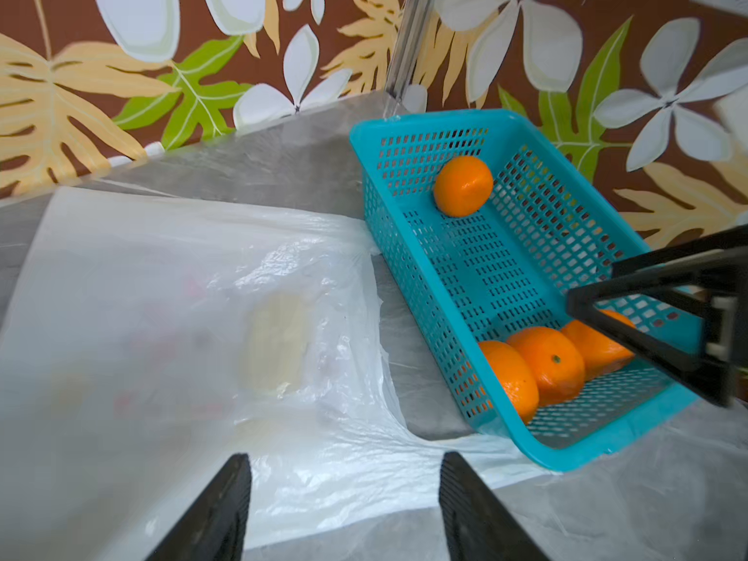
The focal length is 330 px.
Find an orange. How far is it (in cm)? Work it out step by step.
Pixel: (464, 179)
Endpoints: (442, 168), (482, 205)
Size in the image = sqrt((482 - 442)^2 + (205 - 168)^2) = 54 px
True size ≈ 7.1 cm
Depth = focal length * true size / size in the image = 330 * 7.1 / 54 = 43.4 cm
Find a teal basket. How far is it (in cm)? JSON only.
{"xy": [487, 270], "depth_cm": 42.5}
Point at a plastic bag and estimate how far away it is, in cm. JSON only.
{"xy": [117, 404], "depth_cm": 27.1}
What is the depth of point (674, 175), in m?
0.400
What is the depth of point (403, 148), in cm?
40.1
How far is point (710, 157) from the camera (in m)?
0.369
